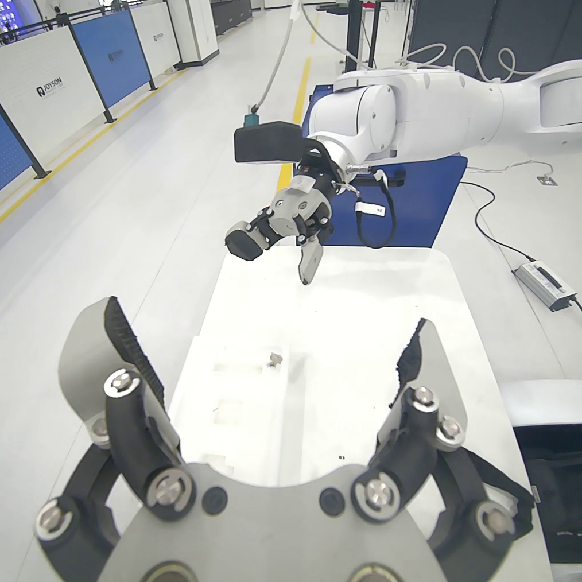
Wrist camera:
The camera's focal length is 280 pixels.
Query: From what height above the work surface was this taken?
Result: 50.1 centimetres.
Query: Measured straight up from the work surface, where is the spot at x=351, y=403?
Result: 0.0 centimetres.
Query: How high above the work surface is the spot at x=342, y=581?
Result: 43.5 centimetres.
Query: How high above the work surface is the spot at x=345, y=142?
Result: 36.7 centimetres.
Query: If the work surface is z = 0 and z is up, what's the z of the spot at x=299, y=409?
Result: 0.0 centimetres.
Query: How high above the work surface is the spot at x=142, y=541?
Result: 43.6 centimetres.
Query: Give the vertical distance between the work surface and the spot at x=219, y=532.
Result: 43.5 centimetres.
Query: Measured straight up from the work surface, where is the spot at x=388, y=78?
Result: 41.6 centimetres.
